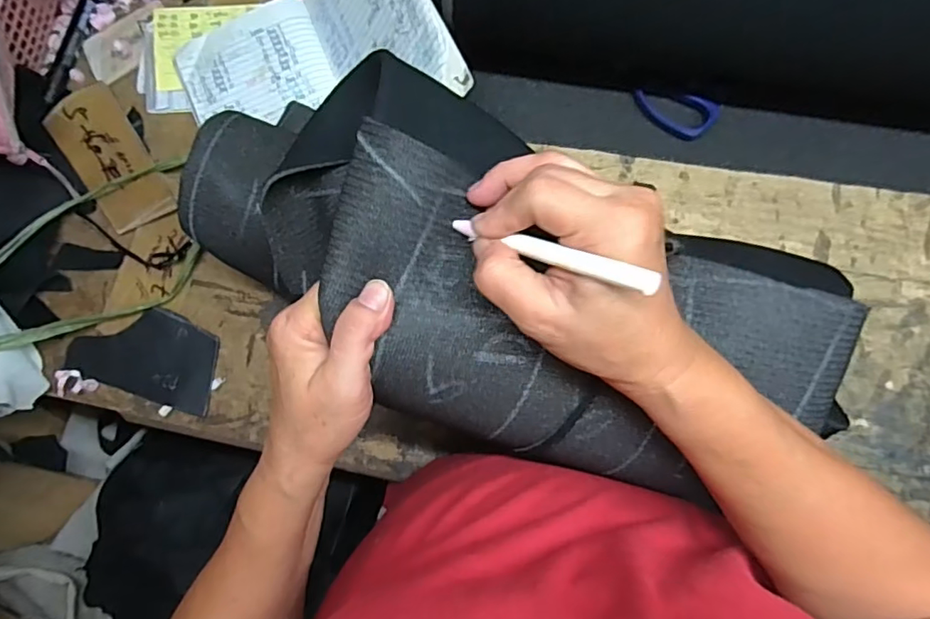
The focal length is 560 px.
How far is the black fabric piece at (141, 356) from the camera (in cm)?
52.8
